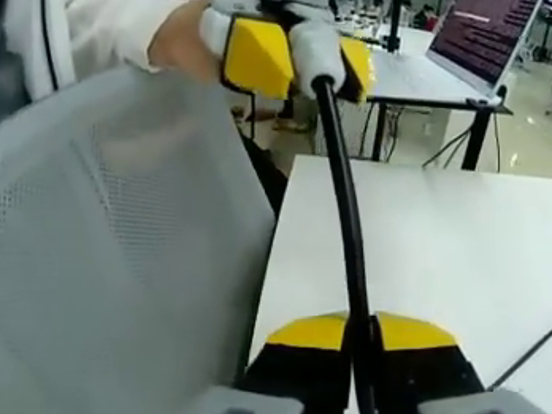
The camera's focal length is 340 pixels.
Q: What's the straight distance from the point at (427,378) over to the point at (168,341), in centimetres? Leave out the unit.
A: 23.7
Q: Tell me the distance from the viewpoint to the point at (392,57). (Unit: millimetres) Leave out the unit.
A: 677
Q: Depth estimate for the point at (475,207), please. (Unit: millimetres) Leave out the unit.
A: 451
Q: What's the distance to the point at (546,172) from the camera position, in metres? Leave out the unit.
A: 2.000
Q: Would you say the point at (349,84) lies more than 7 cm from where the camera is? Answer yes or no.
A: Yes.
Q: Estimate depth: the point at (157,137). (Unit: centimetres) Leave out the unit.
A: 28.4
